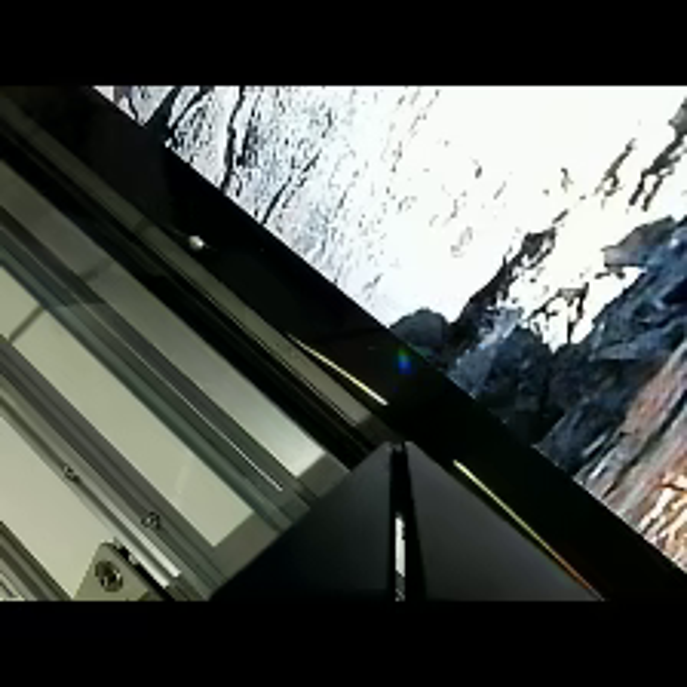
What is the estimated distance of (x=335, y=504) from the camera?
0.128 m

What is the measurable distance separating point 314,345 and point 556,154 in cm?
11.3

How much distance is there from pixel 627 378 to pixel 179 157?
19.2 centimetres

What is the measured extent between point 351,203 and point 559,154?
0.074 m

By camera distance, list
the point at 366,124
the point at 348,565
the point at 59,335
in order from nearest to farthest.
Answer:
the point at 348,565 < the point at 366,124 < the point at 59,335

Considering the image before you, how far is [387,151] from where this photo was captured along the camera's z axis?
0.826ft

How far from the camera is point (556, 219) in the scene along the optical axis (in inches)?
9.16

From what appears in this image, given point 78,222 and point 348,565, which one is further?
point 78,222

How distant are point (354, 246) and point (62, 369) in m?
0.173

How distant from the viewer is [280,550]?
0.364ft

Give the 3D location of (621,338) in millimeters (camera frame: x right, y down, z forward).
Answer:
(107, -14, 234)

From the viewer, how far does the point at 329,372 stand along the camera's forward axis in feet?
0.943

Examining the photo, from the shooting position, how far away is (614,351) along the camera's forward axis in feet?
0.773

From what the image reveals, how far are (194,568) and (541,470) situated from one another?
0.179m

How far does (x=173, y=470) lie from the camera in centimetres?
34.2

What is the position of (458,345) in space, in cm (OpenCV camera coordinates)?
(5.9, -1.4, 25.9)

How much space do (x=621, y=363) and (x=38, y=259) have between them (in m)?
0.263

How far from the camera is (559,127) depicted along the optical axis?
0.225 metres

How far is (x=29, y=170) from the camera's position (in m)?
0.328

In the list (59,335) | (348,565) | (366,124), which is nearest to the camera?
(348,565)

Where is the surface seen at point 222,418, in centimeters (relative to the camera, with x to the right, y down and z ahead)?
(-3.5, 1.7, 32.0)

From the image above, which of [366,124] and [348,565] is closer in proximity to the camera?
[348,565]
